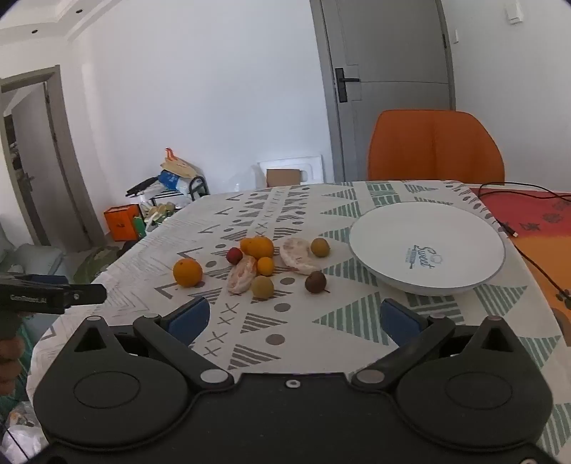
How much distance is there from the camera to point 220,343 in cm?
25.8

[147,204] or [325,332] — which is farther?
[147,204]

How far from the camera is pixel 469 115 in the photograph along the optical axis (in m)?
0.701

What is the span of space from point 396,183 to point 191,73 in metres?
1.809

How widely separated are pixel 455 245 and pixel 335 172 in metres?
1.571

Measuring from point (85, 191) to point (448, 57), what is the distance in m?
3.340

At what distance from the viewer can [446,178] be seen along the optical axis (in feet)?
2.522

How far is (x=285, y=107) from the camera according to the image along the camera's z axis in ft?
5.471

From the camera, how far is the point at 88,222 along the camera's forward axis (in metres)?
2.266

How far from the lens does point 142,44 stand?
59.22 inches

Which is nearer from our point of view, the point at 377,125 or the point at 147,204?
the point at 377,125

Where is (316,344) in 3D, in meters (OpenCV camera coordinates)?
(0.022, 0.104, 0.242)

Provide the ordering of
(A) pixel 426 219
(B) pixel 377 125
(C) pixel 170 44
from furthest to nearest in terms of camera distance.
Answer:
(C) pixel 170 44
(B) pixel 377 125
(A) pixel 426 219

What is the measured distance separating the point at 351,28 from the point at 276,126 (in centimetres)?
88.1

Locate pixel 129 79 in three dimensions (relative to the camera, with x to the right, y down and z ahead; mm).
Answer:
(-1395, -1341, 1665)

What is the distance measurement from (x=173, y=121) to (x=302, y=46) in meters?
1.138

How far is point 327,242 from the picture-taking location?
15.80 inches

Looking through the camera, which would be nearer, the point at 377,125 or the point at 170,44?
the point at 377,125

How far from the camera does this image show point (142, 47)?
4.982 ft

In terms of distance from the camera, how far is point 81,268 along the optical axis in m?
2.016

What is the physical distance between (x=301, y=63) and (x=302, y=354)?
177.0 centimetres

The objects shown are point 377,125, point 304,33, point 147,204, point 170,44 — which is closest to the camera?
point 377,125

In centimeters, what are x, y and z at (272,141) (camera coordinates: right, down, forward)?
(-14.8, -67.0, 180.1)
